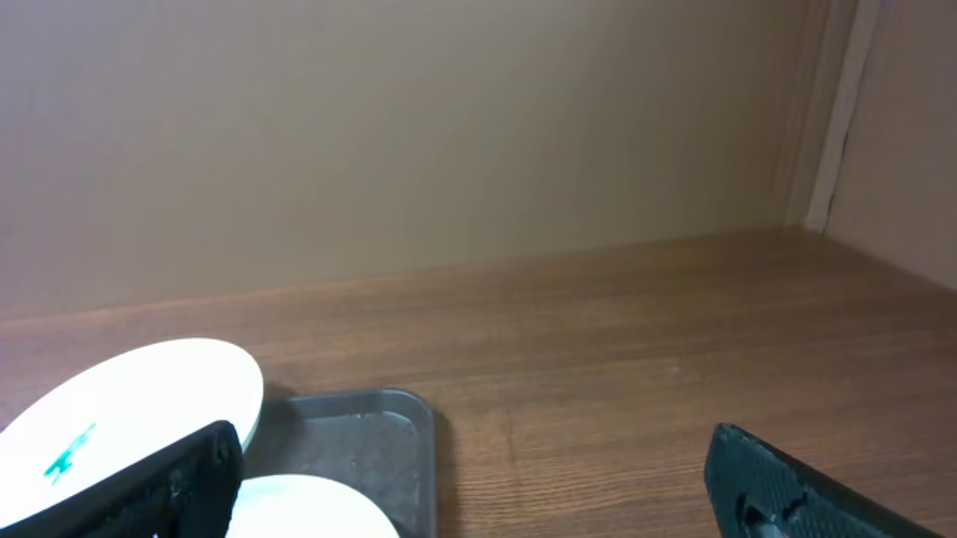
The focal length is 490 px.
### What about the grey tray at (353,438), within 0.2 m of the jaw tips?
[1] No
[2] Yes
[1]

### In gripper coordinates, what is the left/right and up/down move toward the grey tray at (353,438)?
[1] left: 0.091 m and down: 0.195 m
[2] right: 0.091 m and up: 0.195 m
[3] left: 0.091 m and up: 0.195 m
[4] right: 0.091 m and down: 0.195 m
[1]

